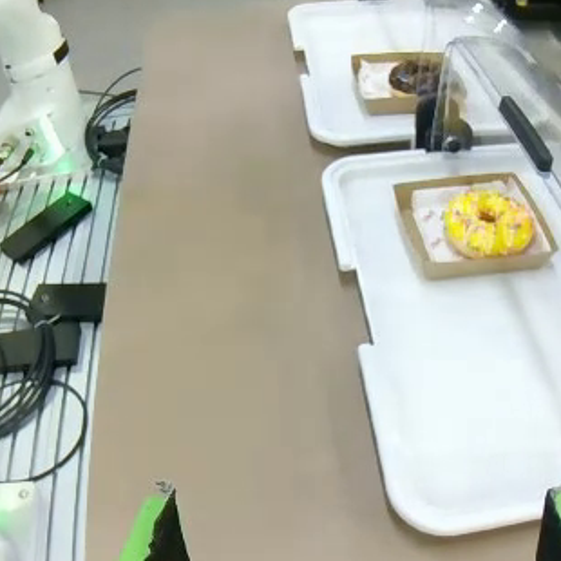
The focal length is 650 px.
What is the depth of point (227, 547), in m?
0.47
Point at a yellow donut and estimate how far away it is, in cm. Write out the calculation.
Position in the image: (489, 225)
Edges: (446, 227), (533, 219)
Span in pixels = sqrt((533 - 446)^2 + (227 - 219)^2) = 87 px
True span: about 9.2 cm
Distance = focal length * true span / span in pixels = 650 * 9.2 / 87 = 68.7 cm
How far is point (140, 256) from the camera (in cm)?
69.0
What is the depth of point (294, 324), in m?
0.62
